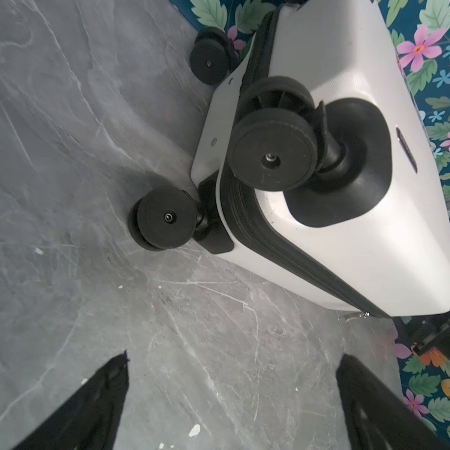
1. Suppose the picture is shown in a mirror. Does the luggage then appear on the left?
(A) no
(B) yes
B
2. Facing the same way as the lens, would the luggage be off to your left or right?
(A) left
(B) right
B
